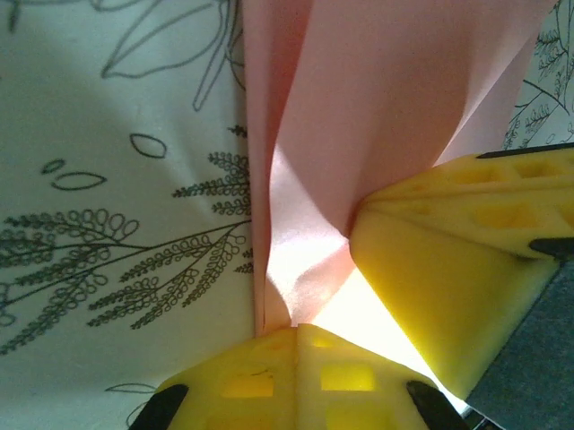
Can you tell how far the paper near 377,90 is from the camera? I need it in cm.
It's 7.0 centimetres away.
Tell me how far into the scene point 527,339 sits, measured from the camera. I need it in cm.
I'd say 5.7 centimetres.
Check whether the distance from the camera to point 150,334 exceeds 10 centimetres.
No
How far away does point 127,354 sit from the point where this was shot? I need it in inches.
Close to 2.5 inches.
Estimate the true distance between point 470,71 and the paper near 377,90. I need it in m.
It comes to 0.033 metres.
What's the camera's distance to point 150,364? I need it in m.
I'd say 0.068 metres.
